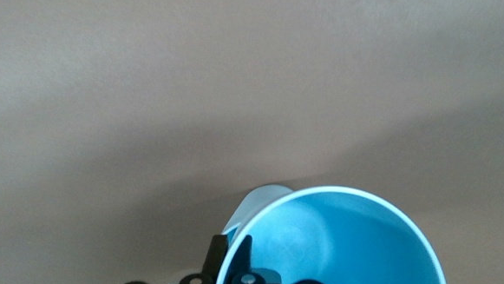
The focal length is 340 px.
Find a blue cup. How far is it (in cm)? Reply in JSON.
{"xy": [343, 238], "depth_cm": 18.8}
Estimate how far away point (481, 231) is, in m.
0.263
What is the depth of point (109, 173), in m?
0.277
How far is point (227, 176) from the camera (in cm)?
27.0
